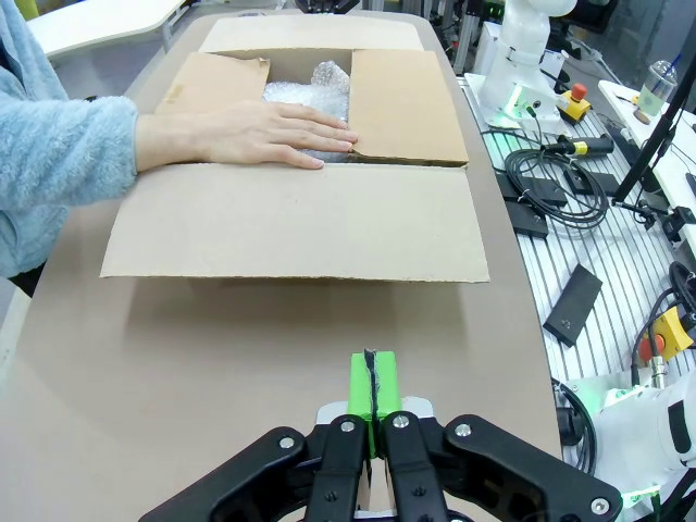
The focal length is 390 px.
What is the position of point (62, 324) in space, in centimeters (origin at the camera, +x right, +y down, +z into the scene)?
(-32.1, 6.6, 36.3)

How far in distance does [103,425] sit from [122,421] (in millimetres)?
22

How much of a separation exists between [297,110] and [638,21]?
4150mm

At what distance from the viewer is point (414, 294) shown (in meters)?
0.410

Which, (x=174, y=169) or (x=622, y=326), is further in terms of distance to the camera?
(x=622, y=326)

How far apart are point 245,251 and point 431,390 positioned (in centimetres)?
21.0

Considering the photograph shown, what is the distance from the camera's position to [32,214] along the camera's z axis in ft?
1.461

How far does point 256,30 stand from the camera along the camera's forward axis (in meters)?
0.538

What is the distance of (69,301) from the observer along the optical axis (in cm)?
37.9

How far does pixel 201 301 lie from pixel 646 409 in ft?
1.739

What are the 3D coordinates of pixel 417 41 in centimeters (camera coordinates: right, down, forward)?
(11.2, -35.1, 54.2)

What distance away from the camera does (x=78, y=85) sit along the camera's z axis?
233.8cm

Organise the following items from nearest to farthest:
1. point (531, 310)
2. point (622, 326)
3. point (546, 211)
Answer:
1. point (531, 310)
2. point (622, 326)
3. point (546, 211)

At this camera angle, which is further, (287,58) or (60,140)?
(287,58)

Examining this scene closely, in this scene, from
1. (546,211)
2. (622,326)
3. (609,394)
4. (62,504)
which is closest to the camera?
(62,504)

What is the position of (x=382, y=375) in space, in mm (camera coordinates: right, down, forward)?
(13, 38, 131)

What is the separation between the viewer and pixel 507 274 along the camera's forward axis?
428 millimetres

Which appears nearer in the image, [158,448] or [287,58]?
[158,448]

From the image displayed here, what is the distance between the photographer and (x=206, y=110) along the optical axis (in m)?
0.421

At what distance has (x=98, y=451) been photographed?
29.5 cm

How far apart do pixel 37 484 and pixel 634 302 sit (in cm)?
91.3

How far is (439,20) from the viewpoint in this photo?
264.5 cm

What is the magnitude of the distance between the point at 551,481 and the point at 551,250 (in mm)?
661
